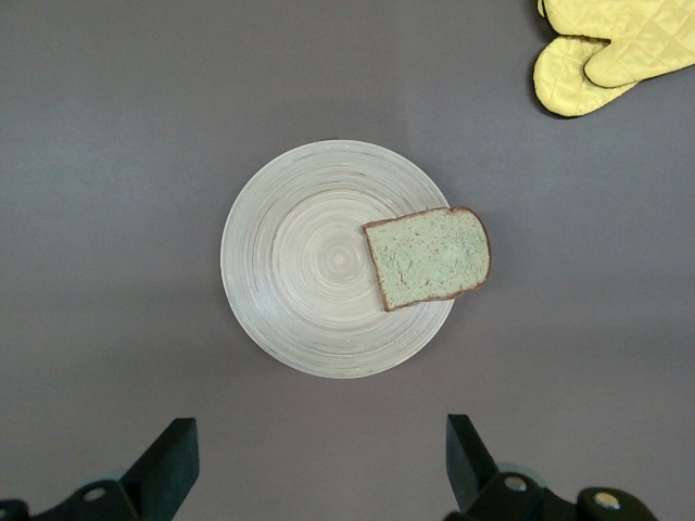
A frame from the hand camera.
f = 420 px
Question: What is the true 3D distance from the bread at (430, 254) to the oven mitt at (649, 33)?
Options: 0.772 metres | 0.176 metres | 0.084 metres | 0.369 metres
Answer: 0.369 metres

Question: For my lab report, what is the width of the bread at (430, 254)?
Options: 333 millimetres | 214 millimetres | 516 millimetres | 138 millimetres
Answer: 138 millimetres

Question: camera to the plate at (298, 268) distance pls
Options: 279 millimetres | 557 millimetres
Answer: 557 millimetres

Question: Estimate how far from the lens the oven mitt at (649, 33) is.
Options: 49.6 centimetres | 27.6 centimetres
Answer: 49.6 centimetres

